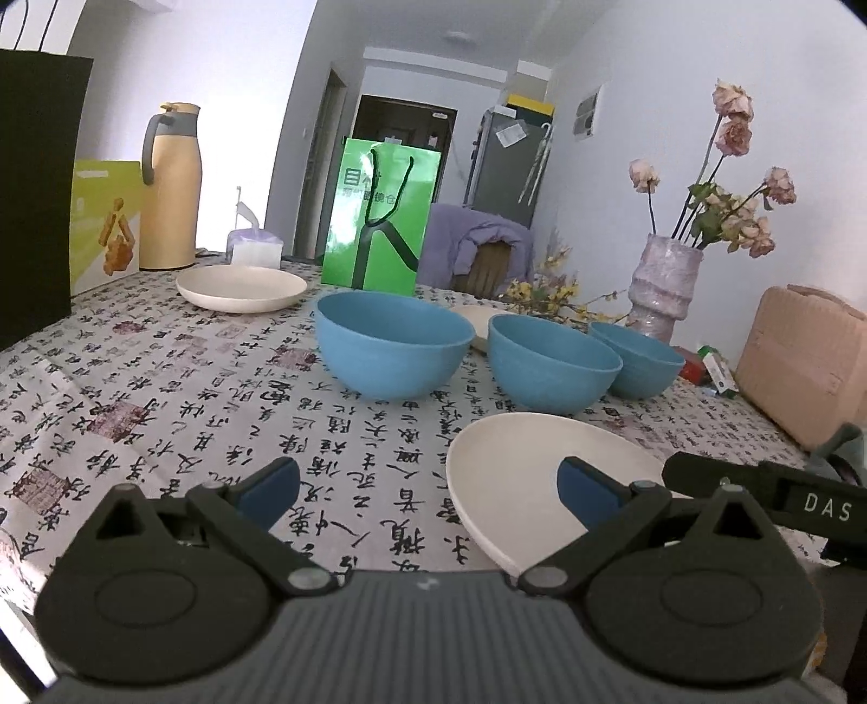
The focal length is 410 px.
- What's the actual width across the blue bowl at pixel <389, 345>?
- 5 inches
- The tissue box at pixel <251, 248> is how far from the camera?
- 28 inches
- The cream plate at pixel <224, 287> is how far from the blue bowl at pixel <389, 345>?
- 17 inches
